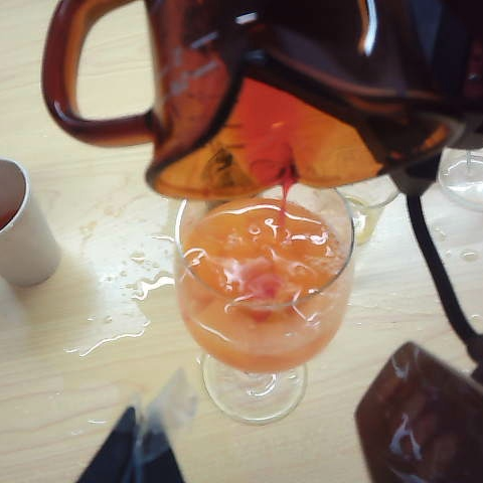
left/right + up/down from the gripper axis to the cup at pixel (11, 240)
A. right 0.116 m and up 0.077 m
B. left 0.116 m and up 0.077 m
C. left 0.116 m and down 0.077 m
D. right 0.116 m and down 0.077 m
C.
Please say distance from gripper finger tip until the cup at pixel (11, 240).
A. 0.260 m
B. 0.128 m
A.
